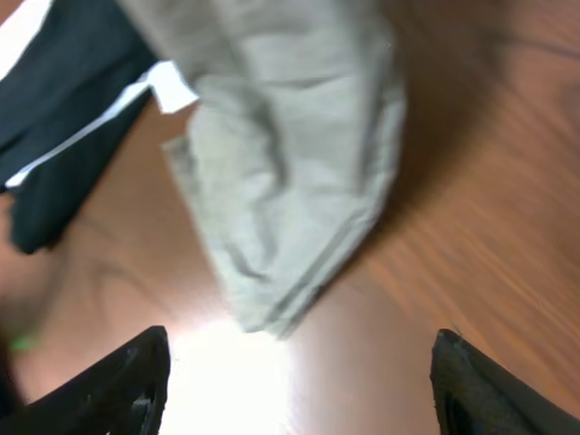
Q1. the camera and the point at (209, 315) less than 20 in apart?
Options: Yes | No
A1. Yes

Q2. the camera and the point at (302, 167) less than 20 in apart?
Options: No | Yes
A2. Yes

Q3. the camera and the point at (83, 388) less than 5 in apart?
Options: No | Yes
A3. Yes

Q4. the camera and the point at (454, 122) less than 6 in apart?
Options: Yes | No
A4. No

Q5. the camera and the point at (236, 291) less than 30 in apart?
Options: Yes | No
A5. Yes

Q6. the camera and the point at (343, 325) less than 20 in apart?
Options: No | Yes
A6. Yes

